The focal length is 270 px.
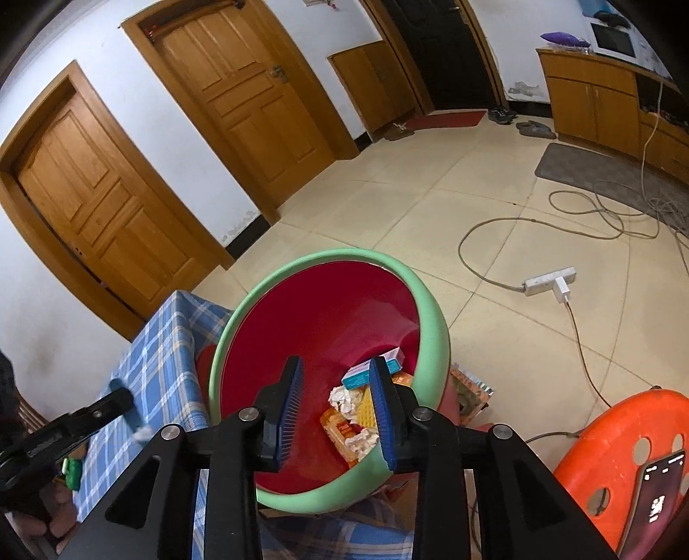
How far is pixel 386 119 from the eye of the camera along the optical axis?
2014 mm

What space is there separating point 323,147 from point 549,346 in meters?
2.170

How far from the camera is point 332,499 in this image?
4.66 inches

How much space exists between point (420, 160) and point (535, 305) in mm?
1230

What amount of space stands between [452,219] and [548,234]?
1.365 ft

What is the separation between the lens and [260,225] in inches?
70.38

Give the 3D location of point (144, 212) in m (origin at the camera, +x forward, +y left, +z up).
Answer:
(1.421, 1.346, 0.574)

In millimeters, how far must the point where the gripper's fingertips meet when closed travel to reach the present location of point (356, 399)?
273

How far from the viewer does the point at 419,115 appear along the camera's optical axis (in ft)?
6.973

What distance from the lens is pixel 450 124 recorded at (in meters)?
1.678

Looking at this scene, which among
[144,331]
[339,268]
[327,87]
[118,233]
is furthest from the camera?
[327,87]

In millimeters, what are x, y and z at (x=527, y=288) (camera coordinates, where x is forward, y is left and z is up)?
(630, -546, 18)

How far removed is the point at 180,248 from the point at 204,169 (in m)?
0.616

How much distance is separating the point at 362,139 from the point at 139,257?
2.029 metres

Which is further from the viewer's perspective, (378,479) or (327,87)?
(327,87)

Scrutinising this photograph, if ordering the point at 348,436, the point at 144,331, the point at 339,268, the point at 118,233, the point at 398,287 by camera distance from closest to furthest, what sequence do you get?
the point at 398,287
the point at 339,268
the point at 348,436
the point at 144,331
the point at 118,233

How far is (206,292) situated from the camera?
1.698m

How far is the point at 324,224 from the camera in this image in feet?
4.865

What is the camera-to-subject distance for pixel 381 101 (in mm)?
1895

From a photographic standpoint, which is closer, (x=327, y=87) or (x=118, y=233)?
(x=118, y=233)

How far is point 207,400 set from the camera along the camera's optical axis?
0.255 metres

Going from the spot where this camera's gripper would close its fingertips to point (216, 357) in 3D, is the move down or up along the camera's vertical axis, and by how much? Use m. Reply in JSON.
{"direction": "down", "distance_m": 0.034}

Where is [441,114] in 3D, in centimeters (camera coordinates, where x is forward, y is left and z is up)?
(194.5, -96.6, 169.7)

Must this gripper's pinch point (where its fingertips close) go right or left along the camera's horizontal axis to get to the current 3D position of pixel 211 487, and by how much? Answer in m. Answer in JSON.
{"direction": "left", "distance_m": 0.032}

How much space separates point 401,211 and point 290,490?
1.232 metres

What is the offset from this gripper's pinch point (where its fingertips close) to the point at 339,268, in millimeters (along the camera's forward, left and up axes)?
(146, 0, 64)

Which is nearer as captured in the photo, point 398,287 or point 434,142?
point 398,287
